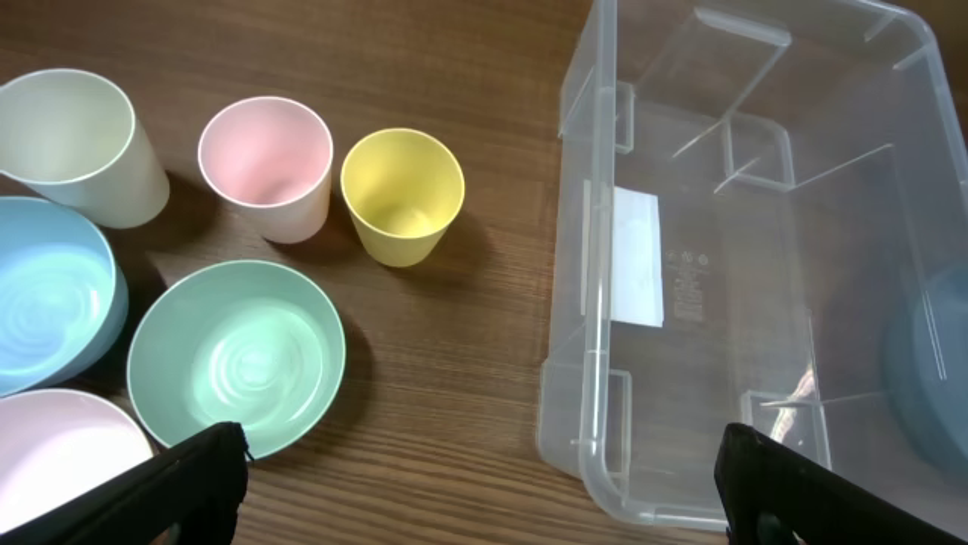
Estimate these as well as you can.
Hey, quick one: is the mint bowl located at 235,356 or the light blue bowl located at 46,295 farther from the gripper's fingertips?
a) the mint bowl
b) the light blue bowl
b
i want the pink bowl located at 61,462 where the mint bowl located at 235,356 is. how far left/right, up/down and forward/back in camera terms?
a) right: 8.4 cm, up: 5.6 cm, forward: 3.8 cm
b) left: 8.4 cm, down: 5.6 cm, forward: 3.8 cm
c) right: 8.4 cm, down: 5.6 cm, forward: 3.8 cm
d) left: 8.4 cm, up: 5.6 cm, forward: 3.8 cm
a
